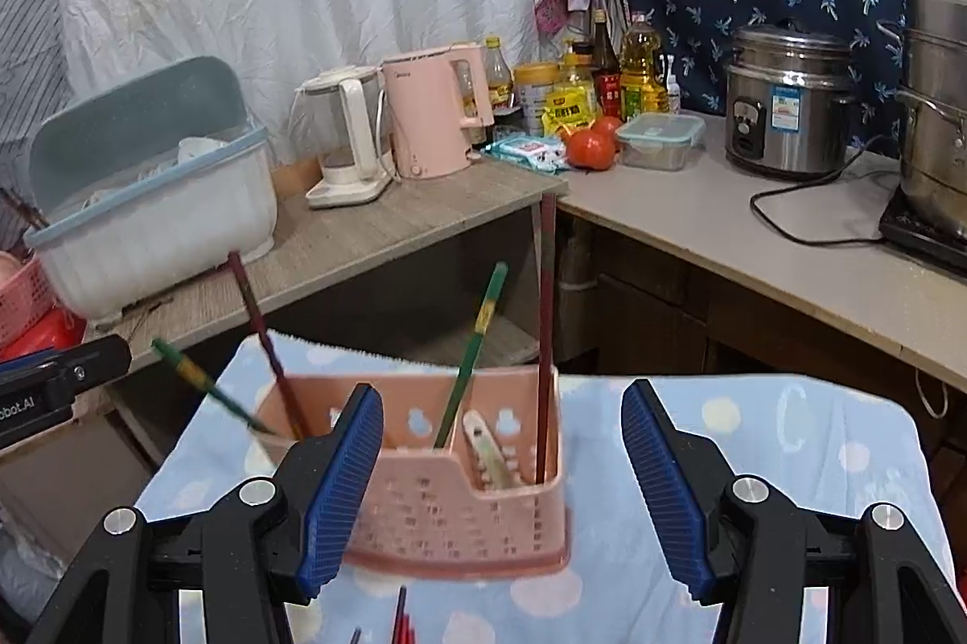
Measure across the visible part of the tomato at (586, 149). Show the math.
True size ≈ 9.3 cm
Edge pixels: (565, 149), (615, 149)
Apparent size = 615 − 565 = 50 px
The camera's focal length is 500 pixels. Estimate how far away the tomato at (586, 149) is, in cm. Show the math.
Depth = focal length × true size ÷ apparent size = 500 × 9.3 ÷ 50 = 93.0 cm
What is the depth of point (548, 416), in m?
0.292
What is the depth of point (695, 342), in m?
0.842
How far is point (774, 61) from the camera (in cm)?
69.3
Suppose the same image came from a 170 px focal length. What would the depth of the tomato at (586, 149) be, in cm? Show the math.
Depth = focal length × true size ÷ apparent size = 170 × 9.3 ÷ 50 = 31.6 cm
